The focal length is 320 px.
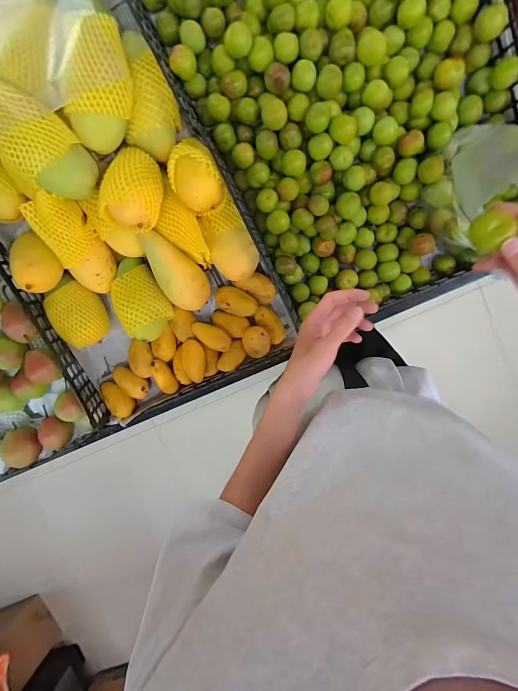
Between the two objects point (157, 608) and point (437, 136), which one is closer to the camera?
point (157, 608)

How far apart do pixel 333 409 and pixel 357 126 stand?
432mm

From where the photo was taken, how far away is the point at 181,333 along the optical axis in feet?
2.00

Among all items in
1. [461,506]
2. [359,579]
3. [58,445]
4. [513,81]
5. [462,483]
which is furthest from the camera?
[58,445]

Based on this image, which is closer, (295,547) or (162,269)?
(295,547)

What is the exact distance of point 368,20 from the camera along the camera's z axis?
0.49 meters

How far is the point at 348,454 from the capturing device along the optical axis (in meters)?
0.37

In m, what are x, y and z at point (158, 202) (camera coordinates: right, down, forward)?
(-0.155, -0.222, 0.488)

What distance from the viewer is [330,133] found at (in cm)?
49.4

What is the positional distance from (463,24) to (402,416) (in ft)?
1.94

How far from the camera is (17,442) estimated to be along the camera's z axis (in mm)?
617

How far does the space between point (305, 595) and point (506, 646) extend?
0.368ft

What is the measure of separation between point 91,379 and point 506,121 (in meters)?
0.87

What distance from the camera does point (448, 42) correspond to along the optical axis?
48.9 centimetres

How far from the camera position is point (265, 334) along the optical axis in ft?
1.89

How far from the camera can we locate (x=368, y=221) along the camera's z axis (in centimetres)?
56.5

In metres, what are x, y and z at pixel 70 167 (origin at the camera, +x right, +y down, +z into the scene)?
(-0.280, -0.263, 0.465)

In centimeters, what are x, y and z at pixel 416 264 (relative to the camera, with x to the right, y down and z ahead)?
(28.5, -14.6, 57.4)

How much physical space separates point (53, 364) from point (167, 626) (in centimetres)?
44.9

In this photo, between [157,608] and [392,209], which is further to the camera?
[392,209]

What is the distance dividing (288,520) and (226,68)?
63.1 centimetres

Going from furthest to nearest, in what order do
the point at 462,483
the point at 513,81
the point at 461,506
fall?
the point at 513,81 → the point at 462,483 → the point at 461,506

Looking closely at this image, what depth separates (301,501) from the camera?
0.33 meters
